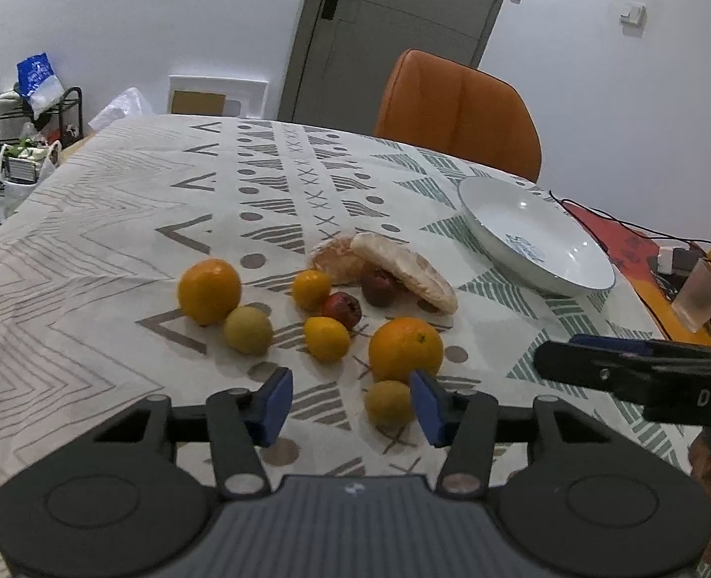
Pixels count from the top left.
Which object has the greater depth, the point at [190, 436] or the point at [135, 34]?
Answer: The point at [135, 34].
What distance is the point at [613, 130] from the camera at?
Answer: 869 mm.
how far away is the point at [138, 73] from the camera in this shot
Answer: 1241 mm.
I want to know how far the point at [344, 387] is from the point at [138, 73].
Answer: 1749 mm.
What distance separates the point at [378, 464] from the camera?
Answer: 165 mm.
